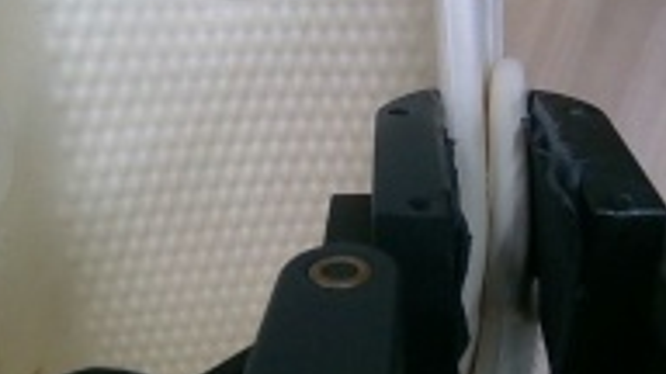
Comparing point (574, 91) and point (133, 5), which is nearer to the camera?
point (133, 5)

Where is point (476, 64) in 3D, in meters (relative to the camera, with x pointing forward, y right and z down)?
(0.106, 0.021, -0.018)

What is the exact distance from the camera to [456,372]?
3.31 inches

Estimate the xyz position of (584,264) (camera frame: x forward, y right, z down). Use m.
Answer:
(0.077, 0.026, 0.008)

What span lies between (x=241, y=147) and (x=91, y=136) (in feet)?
0.10

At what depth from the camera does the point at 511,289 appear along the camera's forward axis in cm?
9.6

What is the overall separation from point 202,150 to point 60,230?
0.03 m

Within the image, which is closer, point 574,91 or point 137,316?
point 137,316

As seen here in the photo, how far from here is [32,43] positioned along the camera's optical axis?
14.8 centimetres

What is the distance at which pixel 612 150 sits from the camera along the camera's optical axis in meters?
0.09

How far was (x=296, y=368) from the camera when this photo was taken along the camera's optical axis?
0.06 metres

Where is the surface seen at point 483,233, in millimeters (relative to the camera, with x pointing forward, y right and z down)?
(98, 20, 6)

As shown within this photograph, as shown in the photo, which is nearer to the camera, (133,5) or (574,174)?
(574,174)

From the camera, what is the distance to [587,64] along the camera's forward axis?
0.26m

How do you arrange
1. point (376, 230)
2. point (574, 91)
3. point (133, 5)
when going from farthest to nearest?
point (574, 91) > point (133, 5) > point (376, 230)

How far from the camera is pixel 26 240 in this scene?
0.15 m

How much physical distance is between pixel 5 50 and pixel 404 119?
3.20 inches

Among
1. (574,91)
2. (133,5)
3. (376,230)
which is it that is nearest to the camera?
(376,230)

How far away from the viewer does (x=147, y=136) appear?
0.16 meters

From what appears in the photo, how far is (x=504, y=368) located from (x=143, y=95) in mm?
99

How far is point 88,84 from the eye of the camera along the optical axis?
0.512ft

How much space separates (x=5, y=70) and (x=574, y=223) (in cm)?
10.7
